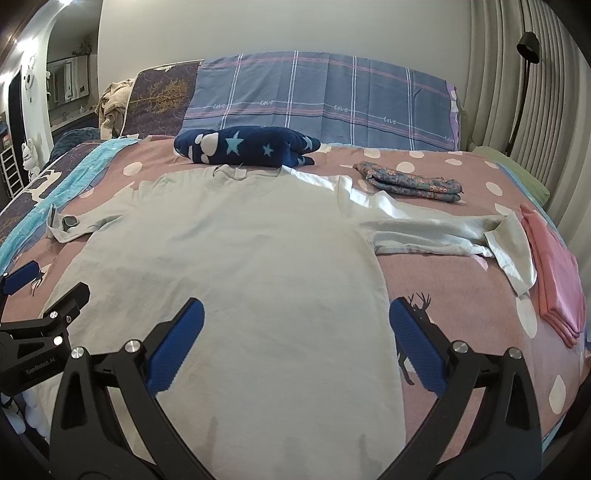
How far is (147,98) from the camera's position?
959 millimetres

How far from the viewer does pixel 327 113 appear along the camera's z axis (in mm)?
962

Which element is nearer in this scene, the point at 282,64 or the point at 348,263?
the point at 348,263

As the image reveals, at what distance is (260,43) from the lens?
37.51 inches

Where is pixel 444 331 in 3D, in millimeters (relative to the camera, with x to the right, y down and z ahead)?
(167, 108, 198)

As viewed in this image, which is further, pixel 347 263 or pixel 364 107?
pixel 364 107

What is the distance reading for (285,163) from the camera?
48.3cm

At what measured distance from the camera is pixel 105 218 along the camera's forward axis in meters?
0.307

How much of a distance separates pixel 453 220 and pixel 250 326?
1.079 feet

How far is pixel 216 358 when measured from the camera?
0.174 meters

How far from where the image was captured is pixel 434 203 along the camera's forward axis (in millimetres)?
384

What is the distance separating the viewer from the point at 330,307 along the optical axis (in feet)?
0.732

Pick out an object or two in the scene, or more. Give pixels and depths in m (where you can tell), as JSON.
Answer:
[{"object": "black floor lamp", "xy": [526, 44]}, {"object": "blue plaid pillow", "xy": [321, 100], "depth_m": 0.959}]

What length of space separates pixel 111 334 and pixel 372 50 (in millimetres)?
1548

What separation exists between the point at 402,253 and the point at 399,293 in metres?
0.074

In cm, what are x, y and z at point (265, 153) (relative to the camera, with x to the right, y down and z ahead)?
(-6.6, -17.9, 46.9)

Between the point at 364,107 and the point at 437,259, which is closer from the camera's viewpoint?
the point at 437,259

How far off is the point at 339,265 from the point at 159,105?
1.352 m
